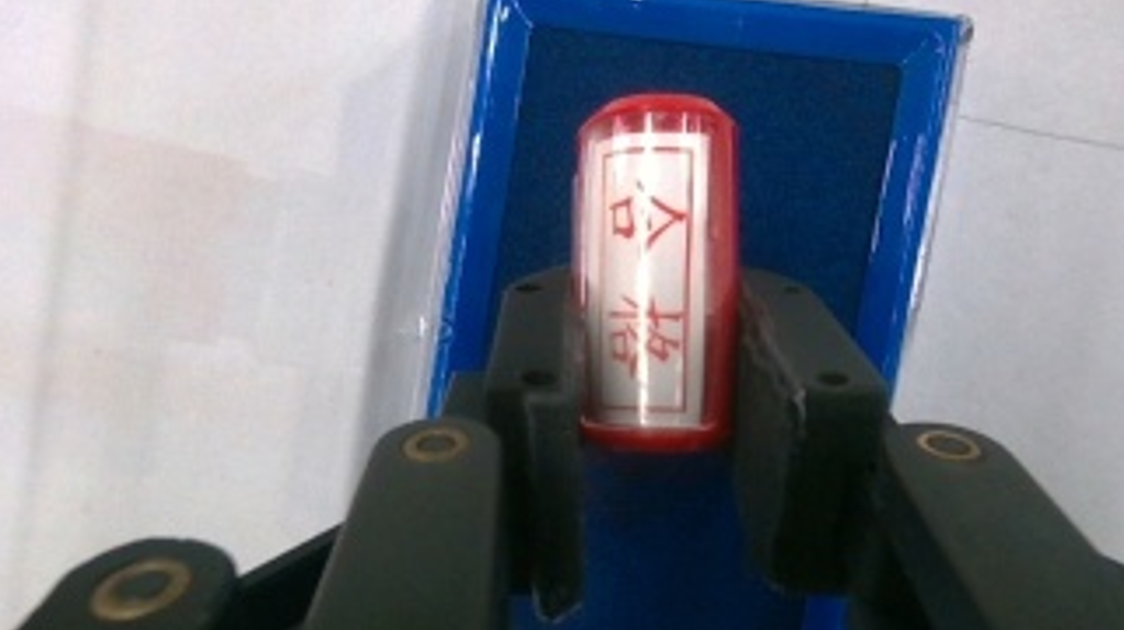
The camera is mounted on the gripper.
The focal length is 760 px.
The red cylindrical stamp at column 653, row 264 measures 0.023 m across.
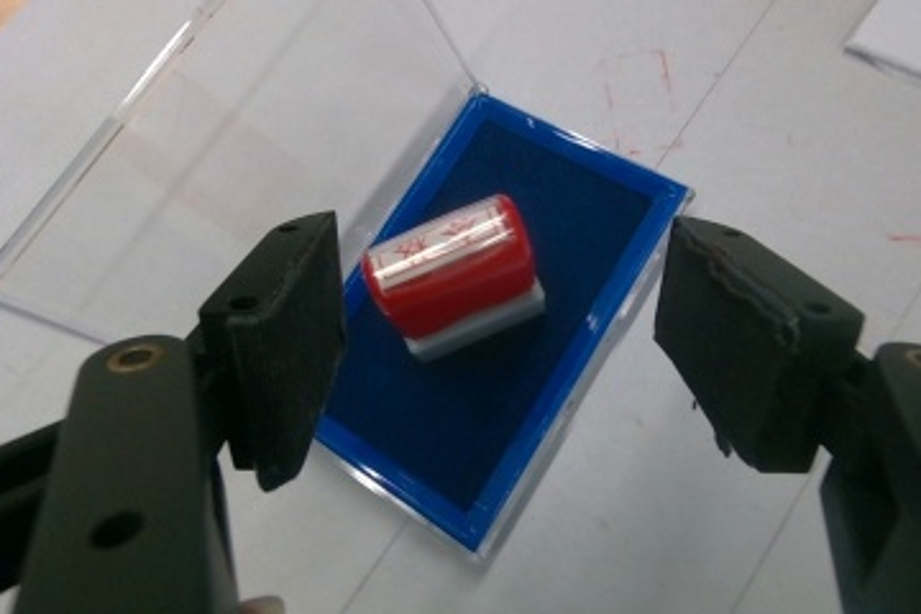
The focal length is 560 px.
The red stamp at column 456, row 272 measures 0.039 m across.
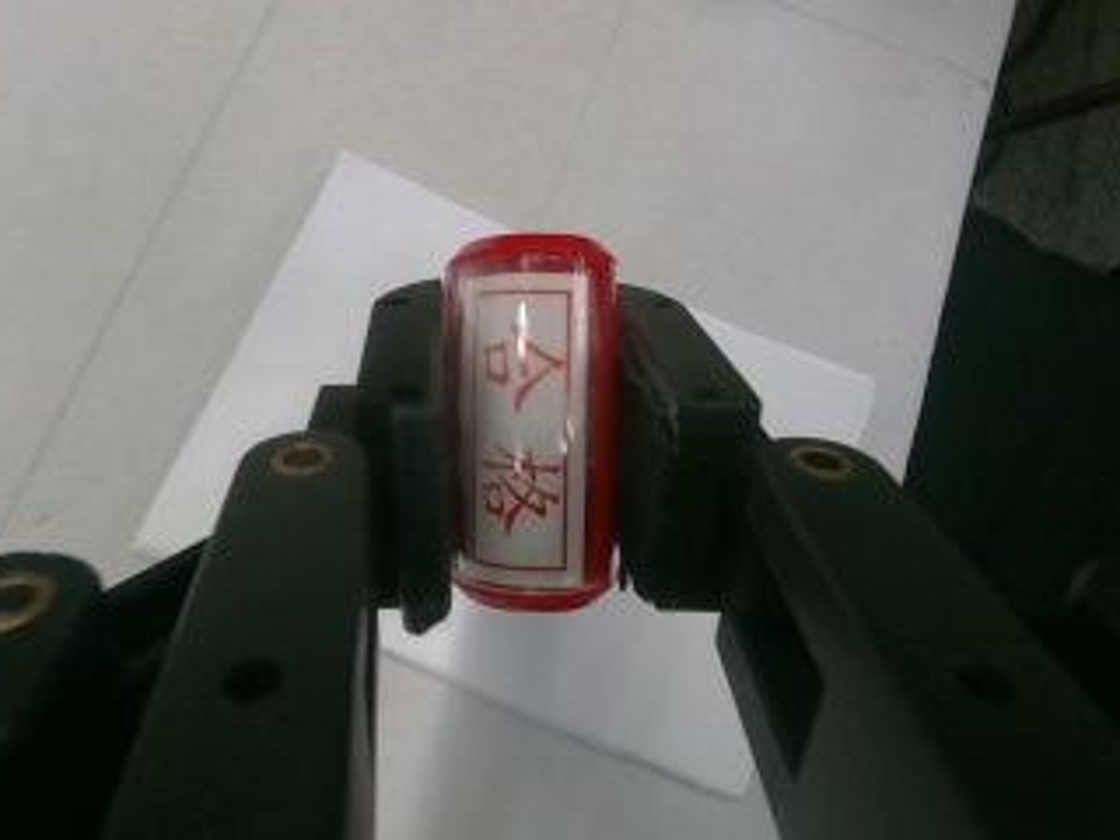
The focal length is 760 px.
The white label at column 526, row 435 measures 0.015 m across.
